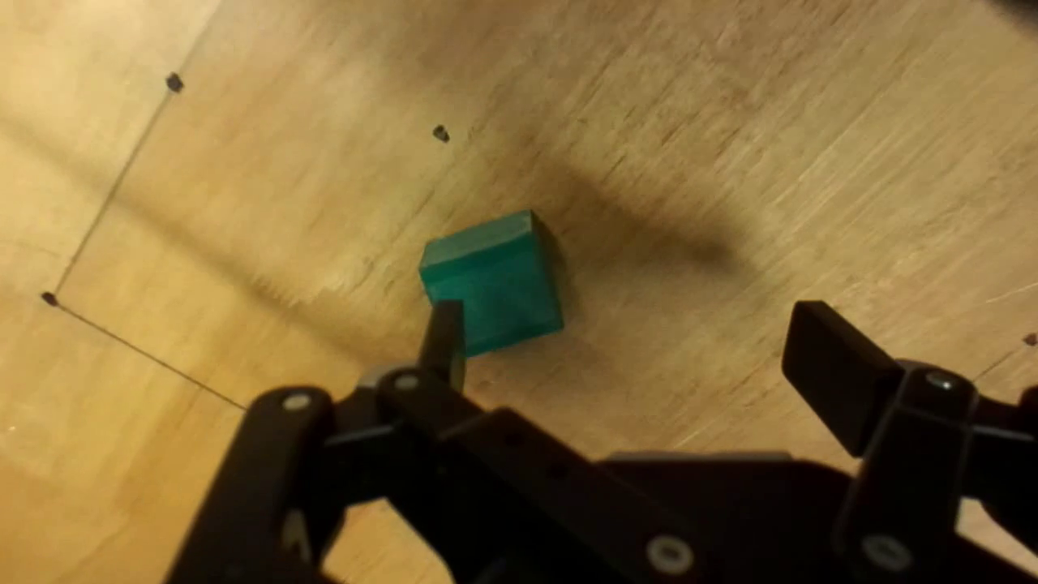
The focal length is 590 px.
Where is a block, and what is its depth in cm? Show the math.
Pixel: (505, 283)
Opposite edges: (476, 226), (514, 344)
Apparent span = sqrt((514 - 476)**2 + (344 - 226)**2) = 124 px
Physical span ~ 4.4 cm
Distance = focal length * physical span / apparent span = 590 * 4.4 / 124 = 20.9 cm
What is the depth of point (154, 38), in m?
0.200
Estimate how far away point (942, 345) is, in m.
0.230
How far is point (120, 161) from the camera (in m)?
0.215
